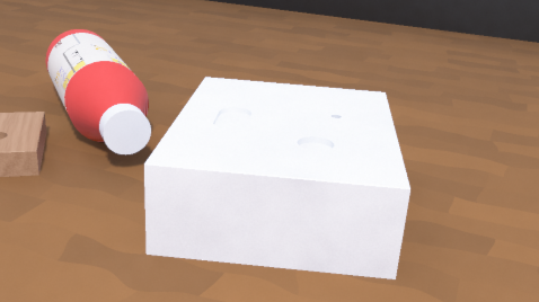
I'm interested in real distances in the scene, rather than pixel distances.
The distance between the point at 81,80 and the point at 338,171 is 208 millimeters.
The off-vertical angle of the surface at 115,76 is 66°.
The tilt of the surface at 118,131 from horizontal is 90°.
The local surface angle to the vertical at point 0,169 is 0°.
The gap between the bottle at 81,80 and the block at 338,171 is 25 millimeters.
